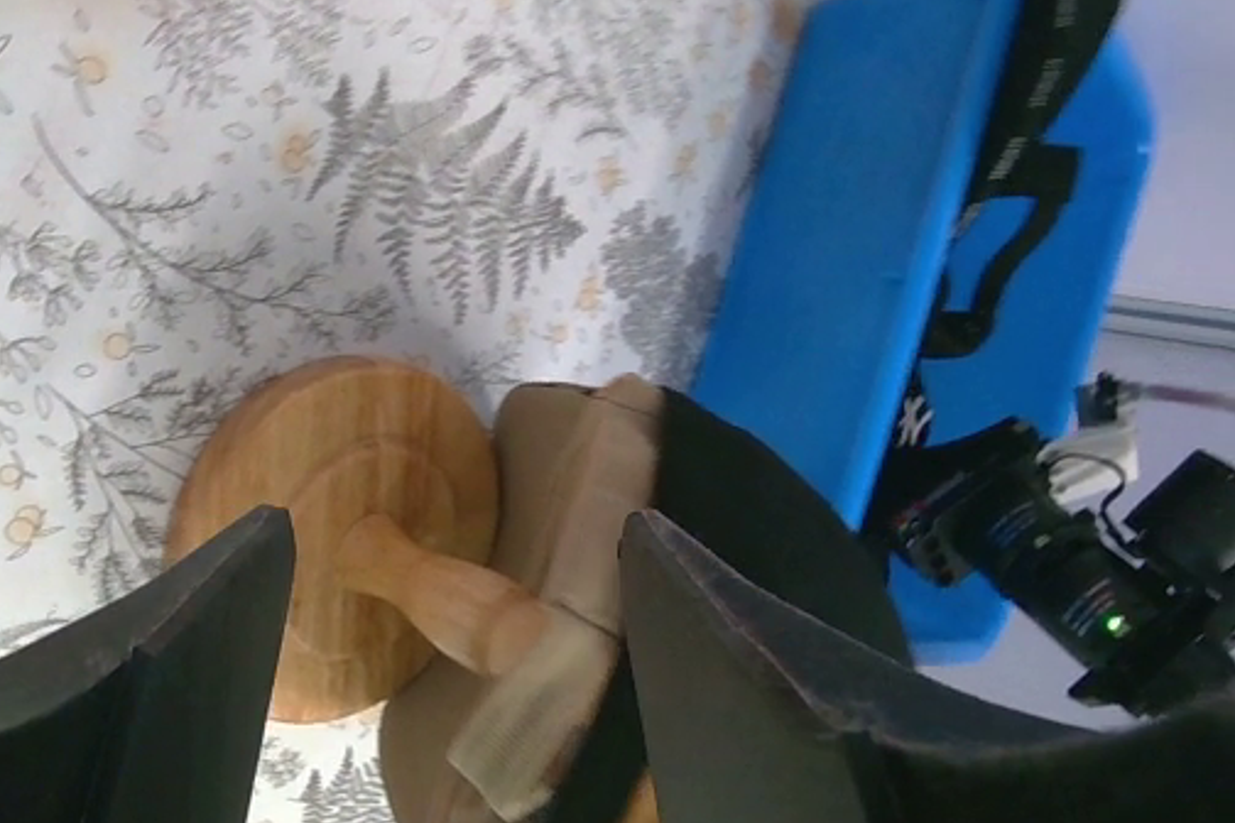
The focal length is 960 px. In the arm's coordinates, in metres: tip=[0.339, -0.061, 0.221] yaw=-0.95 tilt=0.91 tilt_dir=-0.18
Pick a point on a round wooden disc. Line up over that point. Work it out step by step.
Round wooden disc: pixel (341, 442)
Spot straight below the gripper: (4, 319)
Error right in the image: about 0.109 m
Error up in the image: about -0.061 m
Image right, in the arm's axes = (cos(yaw), sin(yaw)) = (cos(-0.95), sin(-0.95)) = (0.582, -0.813)
Image up, in the arm's axes = (-sin(yaw), cos(yaw)) = (0.813, 0.582)
Move = error right * image right + error up * image up = 0.109 * (0.582, -0.813) + (-0.061) * (0.813, 0.582) = (0.014, -0.124) m
New position = tip + move = (0.339, -0.061) + (0.014, -0.124) = (0.353, -0.185) m
Length of the move = sqrt(0.014^2 + (-0.124)^2) = 0.125 m
Already lined up (within 0.02 m)? 0.125 >= 0.02, so no
